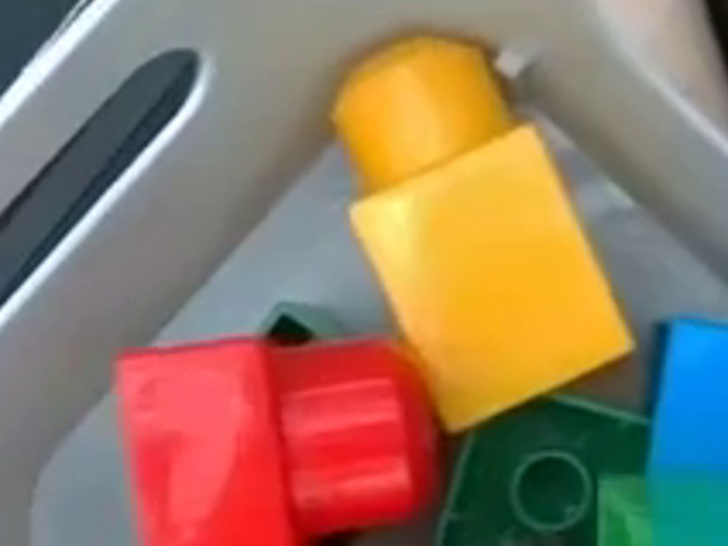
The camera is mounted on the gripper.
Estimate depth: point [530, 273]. approx. 16.3 centimeters
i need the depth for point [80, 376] approx. 19.3 centimeters
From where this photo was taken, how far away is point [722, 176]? approx. 14.8 centimeters
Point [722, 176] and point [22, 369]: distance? approx. 10.4 centimeters
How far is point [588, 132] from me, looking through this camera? approx. 18.0 centimeters
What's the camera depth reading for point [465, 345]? approx. 16.4 centimeters
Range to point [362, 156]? approx. 17.7 centimeters
